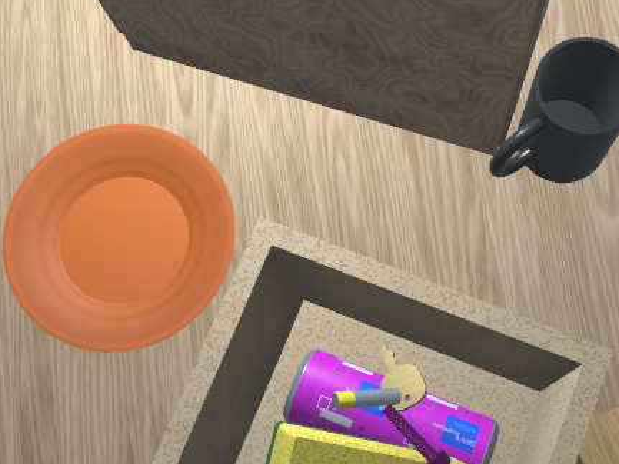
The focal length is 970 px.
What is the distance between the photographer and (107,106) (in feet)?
2.423

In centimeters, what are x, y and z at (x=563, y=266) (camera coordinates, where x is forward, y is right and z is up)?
(67.4, 18.0, -2.4)

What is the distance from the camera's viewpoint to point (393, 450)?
0.538 meters

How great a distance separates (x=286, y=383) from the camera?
67.0 centimetres

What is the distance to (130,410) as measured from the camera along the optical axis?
0.679m

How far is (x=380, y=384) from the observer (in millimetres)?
613

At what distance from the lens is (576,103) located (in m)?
0.698

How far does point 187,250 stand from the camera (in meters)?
0.699

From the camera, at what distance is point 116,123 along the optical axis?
734 millimetres

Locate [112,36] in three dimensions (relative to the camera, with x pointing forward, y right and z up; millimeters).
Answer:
(753, -152, 151)

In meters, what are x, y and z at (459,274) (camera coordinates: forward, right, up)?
(0.680, 0.106, -0.030)

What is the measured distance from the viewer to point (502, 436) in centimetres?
64.7
